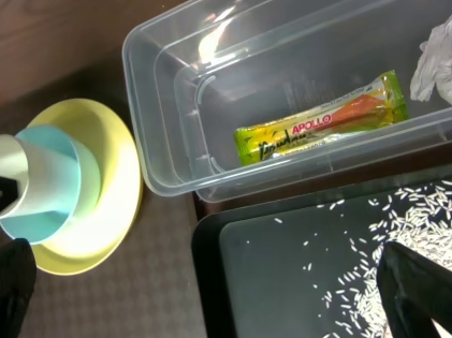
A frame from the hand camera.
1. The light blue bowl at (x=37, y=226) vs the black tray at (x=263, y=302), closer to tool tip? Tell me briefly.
Should be the black tray.
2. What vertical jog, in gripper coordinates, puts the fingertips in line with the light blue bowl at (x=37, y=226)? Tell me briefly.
You'd move 150 mm down.
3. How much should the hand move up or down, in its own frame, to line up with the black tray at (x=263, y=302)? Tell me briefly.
Move the gripper 172 mm down.
